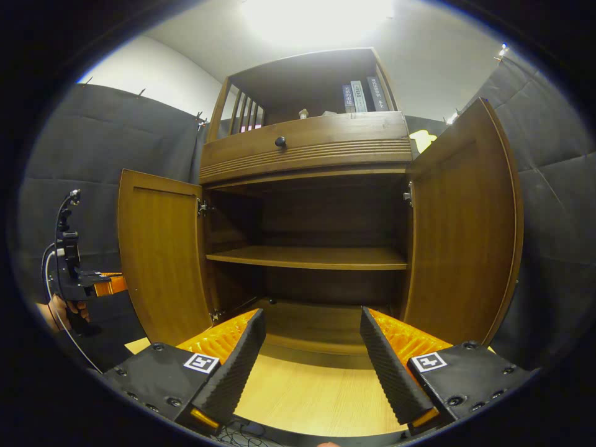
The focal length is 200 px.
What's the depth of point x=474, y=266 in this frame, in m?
About 0.129 m

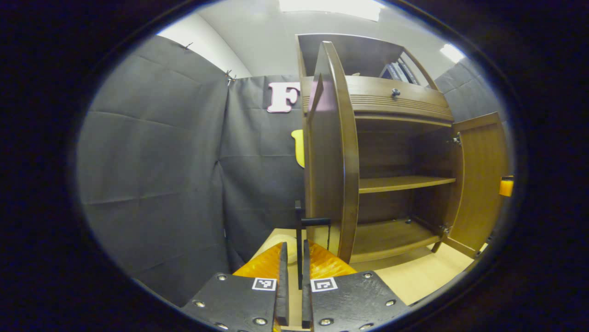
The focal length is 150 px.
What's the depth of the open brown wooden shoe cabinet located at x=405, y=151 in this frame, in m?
About 0.657 m

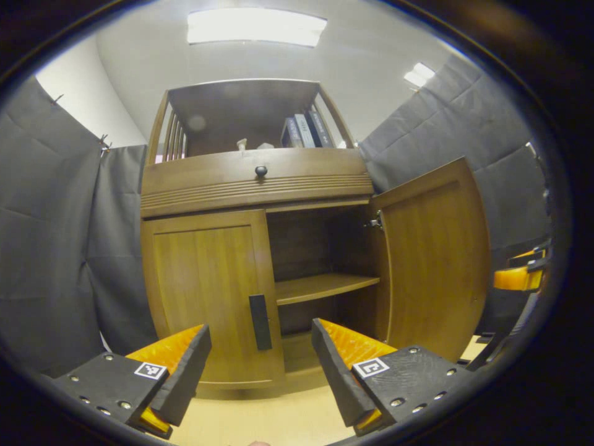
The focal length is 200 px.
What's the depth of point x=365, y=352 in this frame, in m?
About 0.091 m

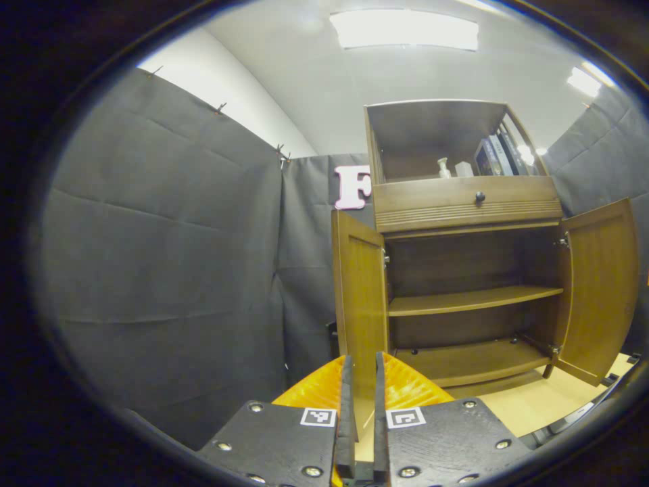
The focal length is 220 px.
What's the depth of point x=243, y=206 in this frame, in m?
About 1.234 m

